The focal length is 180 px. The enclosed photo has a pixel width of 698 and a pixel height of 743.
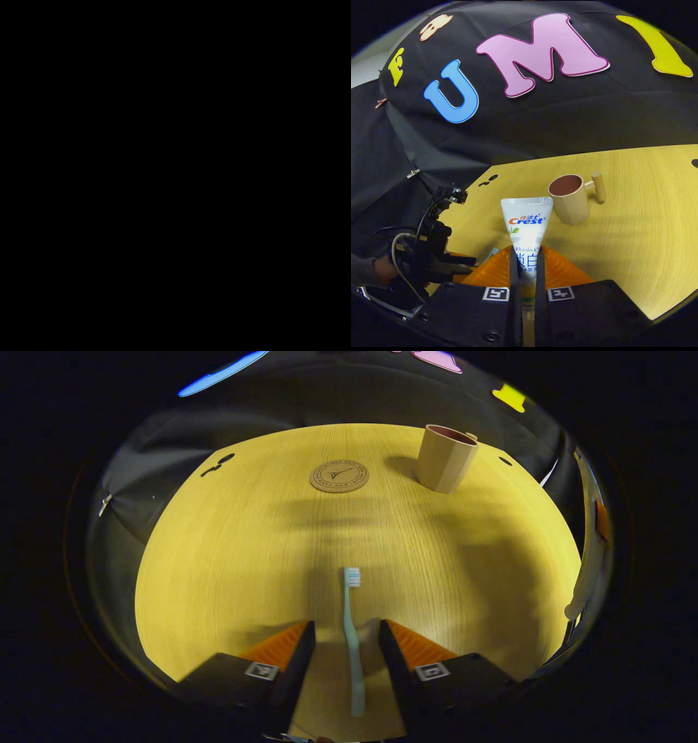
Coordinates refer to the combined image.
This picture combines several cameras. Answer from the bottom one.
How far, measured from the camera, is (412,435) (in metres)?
0.309

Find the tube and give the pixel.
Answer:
(586, 569)

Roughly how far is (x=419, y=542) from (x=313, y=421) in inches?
18.32

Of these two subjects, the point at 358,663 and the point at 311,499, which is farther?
the point at 311,499

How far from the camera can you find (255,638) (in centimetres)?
13.7

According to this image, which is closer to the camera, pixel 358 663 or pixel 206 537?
pixel 358 663

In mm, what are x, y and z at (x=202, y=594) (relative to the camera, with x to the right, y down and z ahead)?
(-183, 62, 156)

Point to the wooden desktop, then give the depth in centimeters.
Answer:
(228, 558), 18.0 centimeters

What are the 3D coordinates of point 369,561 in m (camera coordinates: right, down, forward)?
(0.021, 0.010, 0.177)

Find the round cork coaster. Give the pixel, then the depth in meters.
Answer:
[339, 476], 0.240 meters

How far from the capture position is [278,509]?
0.215m

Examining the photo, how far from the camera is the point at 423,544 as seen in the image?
0.599ft

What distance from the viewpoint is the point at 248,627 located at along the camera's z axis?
0.143 m

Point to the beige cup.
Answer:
(445,460)

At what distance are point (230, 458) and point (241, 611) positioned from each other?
0.419 meters

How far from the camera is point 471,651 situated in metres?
0.121

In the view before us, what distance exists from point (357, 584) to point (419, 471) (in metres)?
0.197

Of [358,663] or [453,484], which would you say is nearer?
[358,663]

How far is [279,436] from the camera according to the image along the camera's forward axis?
0.337 m

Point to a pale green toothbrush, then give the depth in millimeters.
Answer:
(352, 634), 138 millimeters

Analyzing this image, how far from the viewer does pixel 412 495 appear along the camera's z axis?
0.716ft

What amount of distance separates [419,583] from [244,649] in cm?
19.9
